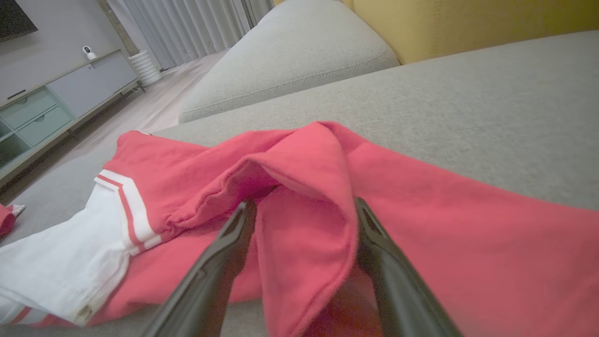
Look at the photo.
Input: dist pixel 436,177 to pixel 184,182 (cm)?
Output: 15.8 centimeters
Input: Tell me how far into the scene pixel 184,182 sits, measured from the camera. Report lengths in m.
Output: I'd say 0.164 meters.
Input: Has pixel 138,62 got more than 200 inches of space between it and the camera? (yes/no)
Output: no
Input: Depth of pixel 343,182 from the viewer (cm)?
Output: The camera is 9.6 centimeters from pixel 343,182.
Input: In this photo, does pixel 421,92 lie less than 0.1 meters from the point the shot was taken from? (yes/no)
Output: no
